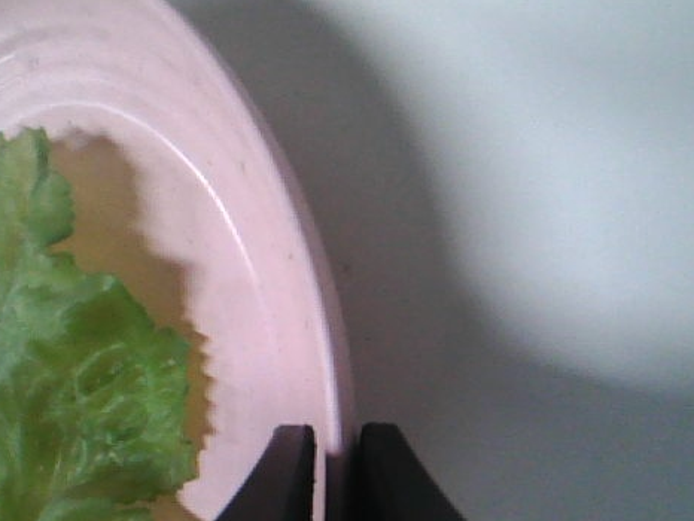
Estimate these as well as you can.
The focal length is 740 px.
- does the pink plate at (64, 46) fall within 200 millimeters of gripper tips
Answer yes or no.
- Yes.
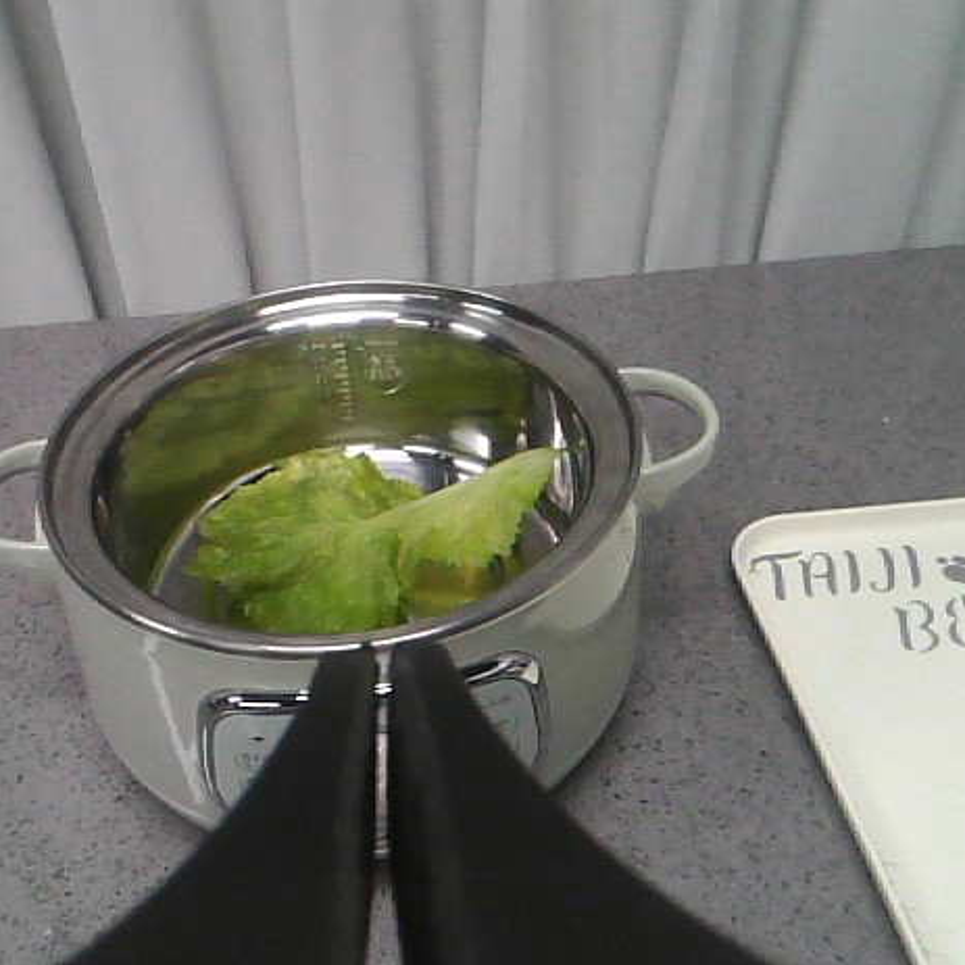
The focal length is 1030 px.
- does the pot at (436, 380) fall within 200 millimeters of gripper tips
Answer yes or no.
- No.
